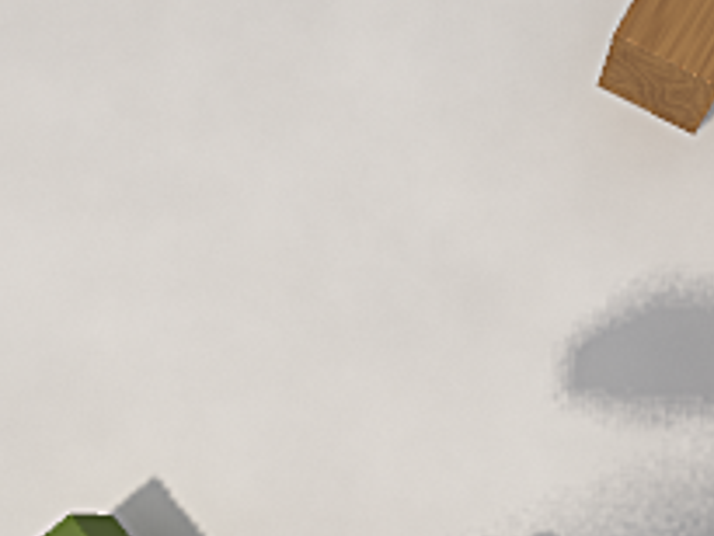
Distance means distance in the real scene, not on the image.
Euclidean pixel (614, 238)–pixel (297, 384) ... 11.5 centimetres
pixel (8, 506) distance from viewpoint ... 32.7 centimetres
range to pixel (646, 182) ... 33.5 centimetres
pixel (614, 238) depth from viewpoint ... 33.1 centimetres
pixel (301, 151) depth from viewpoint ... 34.9 centimetres
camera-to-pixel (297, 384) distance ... 32.8 centimetres
